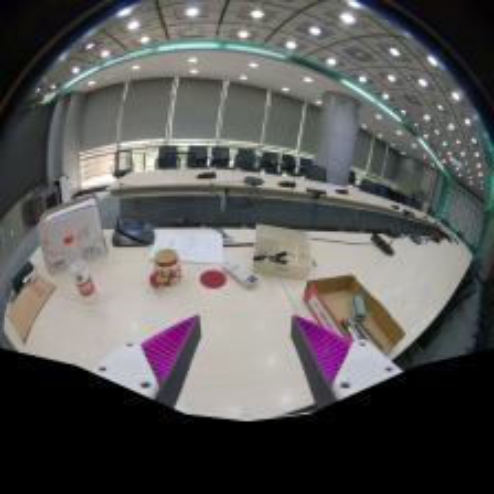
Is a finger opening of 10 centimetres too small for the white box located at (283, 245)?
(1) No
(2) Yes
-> (2)
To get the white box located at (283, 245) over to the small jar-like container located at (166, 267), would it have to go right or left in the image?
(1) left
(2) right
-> (1)
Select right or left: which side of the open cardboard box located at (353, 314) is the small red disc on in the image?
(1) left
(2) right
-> (1)
